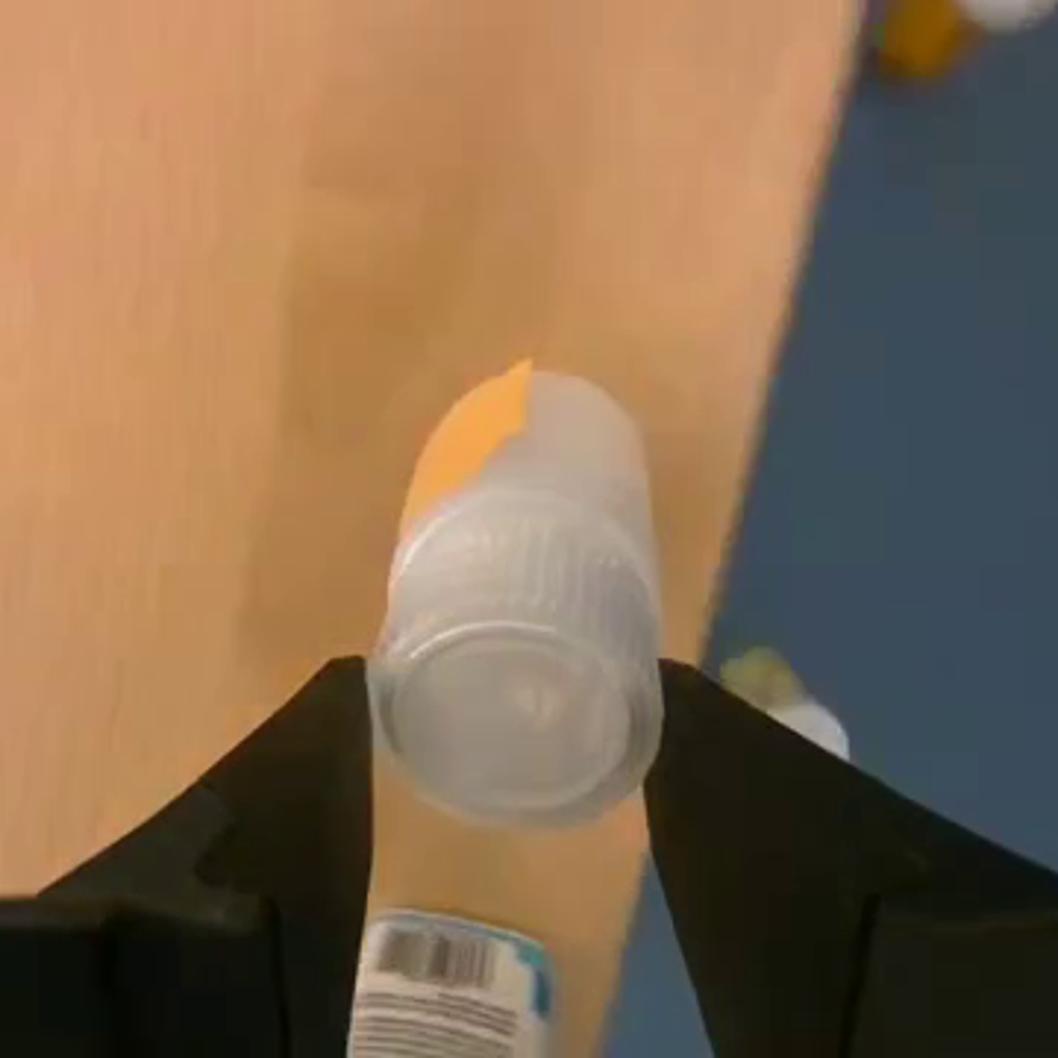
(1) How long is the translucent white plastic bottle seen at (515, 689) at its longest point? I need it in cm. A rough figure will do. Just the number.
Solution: 5
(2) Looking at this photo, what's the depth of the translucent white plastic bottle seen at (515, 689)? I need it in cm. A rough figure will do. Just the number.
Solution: 10
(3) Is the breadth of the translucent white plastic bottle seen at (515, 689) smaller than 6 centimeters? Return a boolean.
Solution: True
